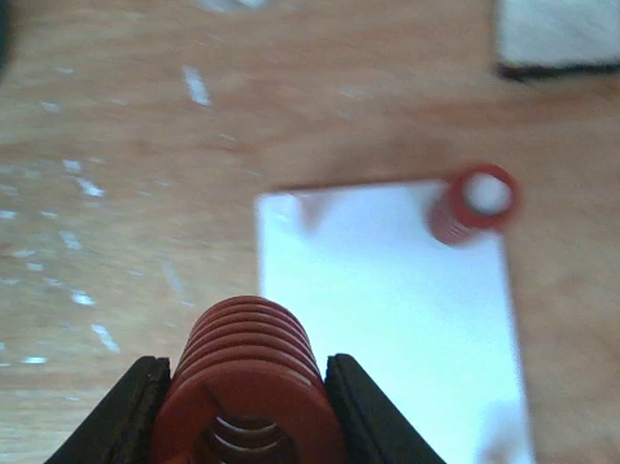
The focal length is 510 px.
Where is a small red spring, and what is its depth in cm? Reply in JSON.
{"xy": [247, 442], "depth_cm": 9.1}
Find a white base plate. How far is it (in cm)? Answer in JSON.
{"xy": [418, 306], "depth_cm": 24.9}
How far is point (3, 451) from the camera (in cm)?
28.1
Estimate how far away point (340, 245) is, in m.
0.261
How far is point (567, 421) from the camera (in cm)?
24.2
